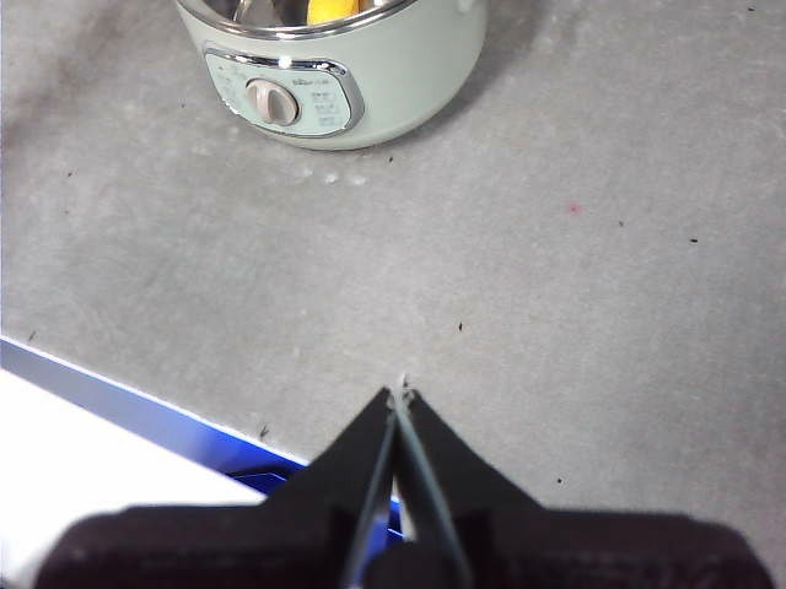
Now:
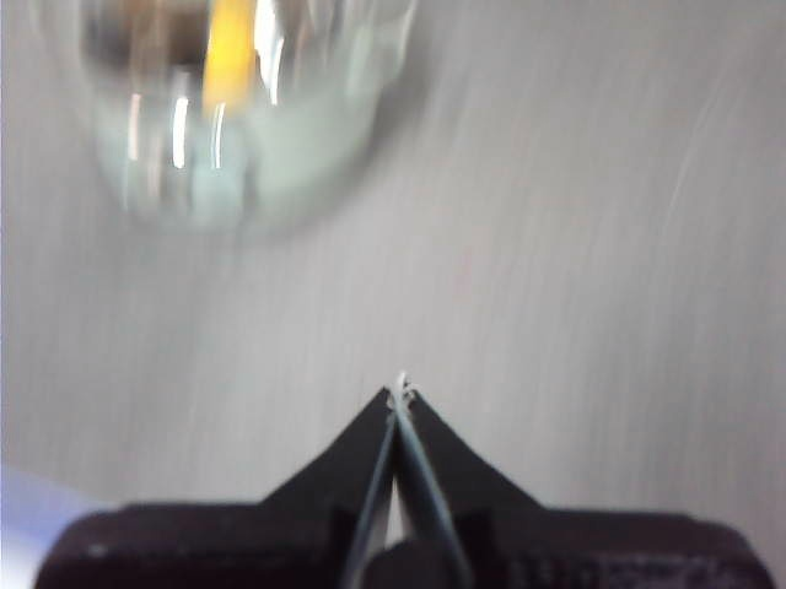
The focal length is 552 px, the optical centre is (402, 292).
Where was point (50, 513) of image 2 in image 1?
[173, 412]
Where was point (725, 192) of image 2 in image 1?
out of view
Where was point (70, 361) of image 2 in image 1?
[189, 276]
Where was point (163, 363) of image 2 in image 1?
[272, 283]
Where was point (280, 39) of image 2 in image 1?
out of view
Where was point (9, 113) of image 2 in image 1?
[127, 34]
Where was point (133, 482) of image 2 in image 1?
[245, 391]
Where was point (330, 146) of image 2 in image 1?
[440, 67]
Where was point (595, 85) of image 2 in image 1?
out of view
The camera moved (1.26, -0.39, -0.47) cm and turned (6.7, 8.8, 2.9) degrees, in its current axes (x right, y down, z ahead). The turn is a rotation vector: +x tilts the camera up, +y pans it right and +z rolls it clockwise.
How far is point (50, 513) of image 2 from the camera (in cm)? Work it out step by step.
In image 1: (173, 412)
Lens distortion: small
With the camera's turn undone = (173, 412) rotated by (-6.7, -8.8, -2.9) degrees = (64, 510)
Parallax in x = 64 - 50 = 14 px
Pixels from centre = 64 - 402 = -338 px
Depth = (focal length * move right - pixels from centre * move ahead) / parallax = (552 * 1.26 - (-338) * (-0.47)) / 14 = (695.52 - 158.86) / 14 = 536.66 / 14 = 38.3 cm
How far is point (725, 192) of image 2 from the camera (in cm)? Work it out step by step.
In image 1: out of view, so can't triangulate
Estimated depth: about 51.8 cm
